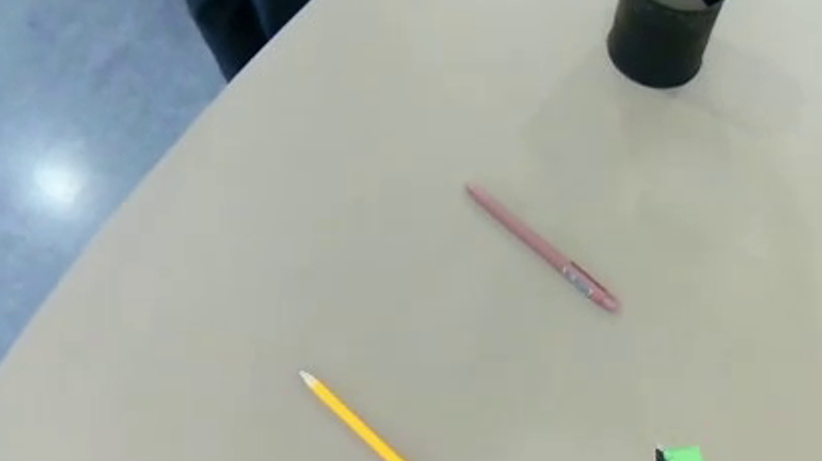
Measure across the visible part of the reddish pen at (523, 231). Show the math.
Real size ≈ 14.2 cm
Endpoints: (470, 185), (616, 310)
Apparent size = √((616 - 470)² + (310 - 185)²) = 192 px
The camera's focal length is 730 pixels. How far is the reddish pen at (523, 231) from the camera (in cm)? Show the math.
Distance = focal length × real size / apparent size = 730 × 14.2 / 192 = 54.0 cm
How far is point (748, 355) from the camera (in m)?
0.487
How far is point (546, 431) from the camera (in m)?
0.477
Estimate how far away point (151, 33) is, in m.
1.795
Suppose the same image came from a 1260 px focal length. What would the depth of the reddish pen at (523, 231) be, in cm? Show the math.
Distance = focal length × real size / apparent size = 1260 × 14.2 / 192 = 93.2 cm
